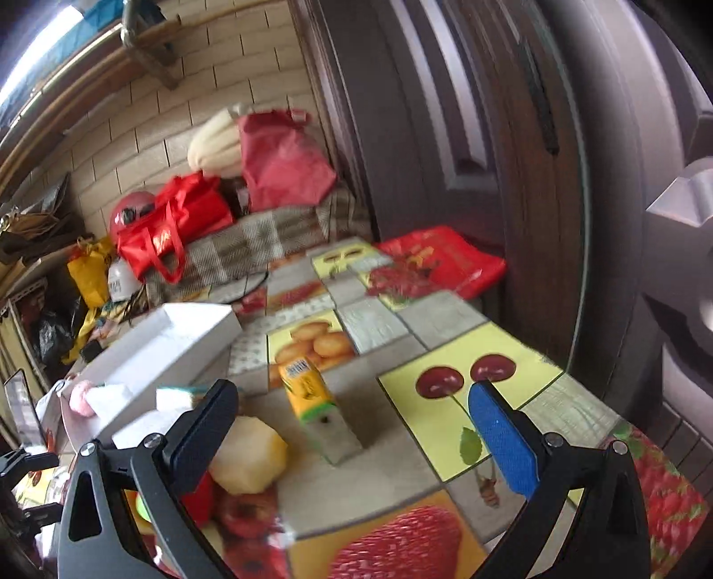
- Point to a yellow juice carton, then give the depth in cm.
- x=312, y=396, 16.0 cm
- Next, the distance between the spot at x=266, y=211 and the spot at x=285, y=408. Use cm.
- 64.5 cm
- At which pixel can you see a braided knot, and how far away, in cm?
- no braided knot in view
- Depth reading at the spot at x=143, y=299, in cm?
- 77.5 cm
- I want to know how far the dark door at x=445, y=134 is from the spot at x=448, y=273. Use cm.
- 36.3 cm
